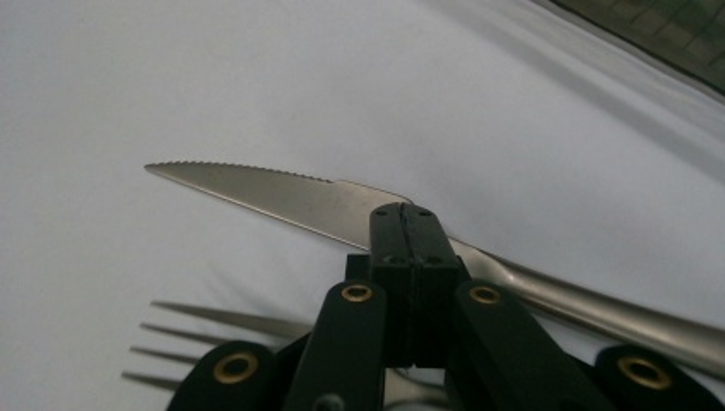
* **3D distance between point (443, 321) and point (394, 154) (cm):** 6.8
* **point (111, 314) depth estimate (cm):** 11.3
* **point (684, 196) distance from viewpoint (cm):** 11.6
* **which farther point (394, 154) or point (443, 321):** point (394, 154)
